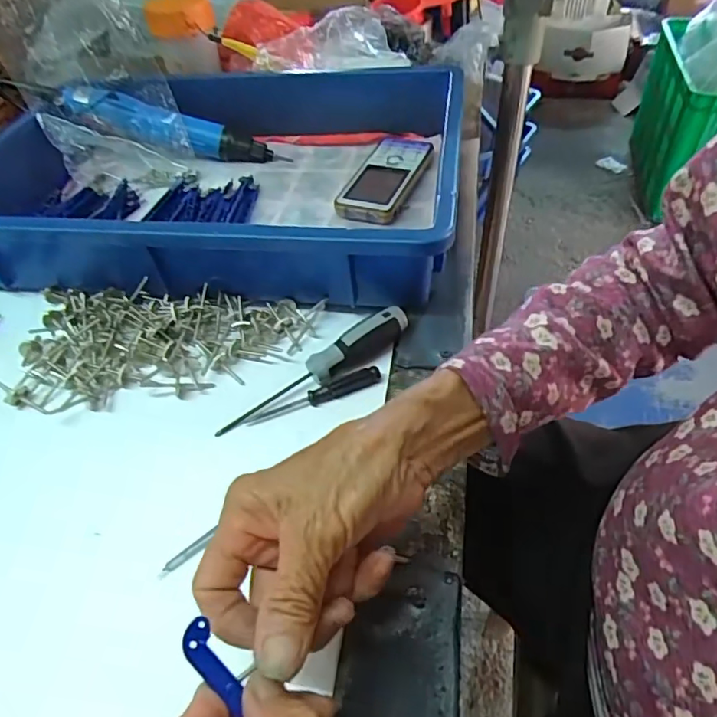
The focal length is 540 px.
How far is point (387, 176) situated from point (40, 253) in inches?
12.45

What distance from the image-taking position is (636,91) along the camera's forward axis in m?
2.426

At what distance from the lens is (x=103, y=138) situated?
1.847ft

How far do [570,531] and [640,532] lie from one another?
0.104m

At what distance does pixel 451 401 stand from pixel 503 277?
1.345 metres

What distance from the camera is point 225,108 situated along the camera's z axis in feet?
1.911

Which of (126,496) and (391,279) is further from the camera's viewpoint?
(391,279)

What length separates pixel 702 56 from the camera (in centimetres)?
170.8

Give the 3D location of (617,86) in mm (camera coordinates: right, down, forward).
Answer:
(1151, -1206, 2414)

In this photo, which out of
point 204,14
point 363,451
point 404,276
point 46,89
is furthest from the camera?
point 204,14

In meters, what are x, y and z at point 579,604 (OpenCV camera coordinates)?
(0.138, 0.153, 0.339)

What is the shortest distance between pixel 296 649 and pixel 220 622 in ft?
0.142

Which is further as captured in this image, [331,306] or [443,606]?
[331,306]

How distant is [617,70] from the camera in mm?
2368

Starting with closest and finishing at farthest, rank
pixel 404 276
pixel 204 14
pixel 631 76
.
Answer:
pixel 404 276 → pixel 204 14 → pixel 631 76

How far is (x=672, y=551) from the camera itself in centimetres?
23.6

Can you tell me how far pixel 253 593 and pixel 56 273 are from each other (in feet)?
1.179

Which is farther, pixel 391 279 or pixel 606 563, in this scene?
pixel 391 279

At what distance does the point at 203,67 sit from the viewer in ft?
2.052

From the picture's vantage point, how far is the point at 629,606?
0.848ft

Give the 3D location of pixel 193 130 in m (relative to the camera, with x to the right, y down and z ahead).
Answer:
(-0.173, -0.238, 0.569)

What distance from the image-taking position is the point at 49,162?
21.77 inches

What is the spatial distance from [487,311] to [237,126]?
0.642m
